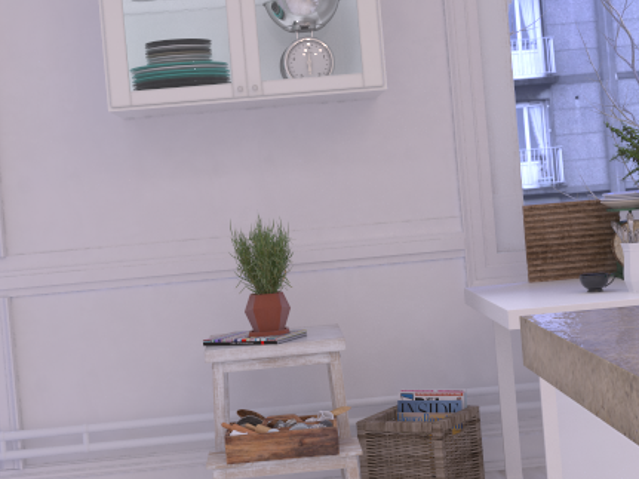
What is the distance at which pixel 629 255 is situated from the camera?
3445mm

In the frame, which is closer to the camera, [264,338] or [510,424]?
[264,338]

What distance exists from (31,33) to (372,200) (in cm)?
122

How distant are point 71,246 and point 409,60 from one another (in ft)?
4.10

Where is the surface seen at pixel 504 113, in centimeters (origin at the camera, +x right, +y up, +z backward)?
(61, 42, -432)

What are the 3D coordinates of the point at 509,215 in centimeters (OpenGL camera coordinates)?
(63, 8, -434)

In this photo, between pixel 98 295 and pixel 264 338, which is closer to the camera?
pixel 264 338

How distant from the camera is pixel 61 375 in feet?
14.0

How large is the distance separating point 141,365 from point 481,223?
120cm

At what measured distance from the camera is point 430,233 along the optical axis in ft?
14.0

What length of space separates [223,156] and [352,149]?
0.42 metres

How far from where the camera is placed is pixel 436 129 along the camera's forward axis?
4.28 meters

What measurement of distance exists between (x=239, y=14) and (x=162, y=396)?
128 centimetres

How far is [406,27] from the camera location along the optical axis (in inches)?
168

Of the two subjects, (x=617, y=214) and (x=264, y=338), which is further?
(x=617, y=214)

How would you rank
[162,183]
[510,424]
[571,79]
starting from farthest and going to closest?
[571,79]
[162,183]
[510,424]

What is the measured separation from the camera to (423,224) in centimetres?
429

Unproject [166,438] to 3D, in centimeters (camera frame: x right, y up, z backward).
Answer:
(-49, -63, -422)

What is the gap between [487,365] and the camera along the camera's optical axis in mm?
4320

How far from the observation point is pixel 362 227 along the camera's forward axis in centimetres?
428

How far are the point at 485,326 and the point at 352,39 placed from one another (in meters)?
1.08

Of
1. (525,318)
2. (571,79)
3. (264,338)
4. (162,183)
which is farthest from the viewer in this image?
(571,79)

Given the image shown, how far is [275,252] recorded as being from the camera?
377 centimetres
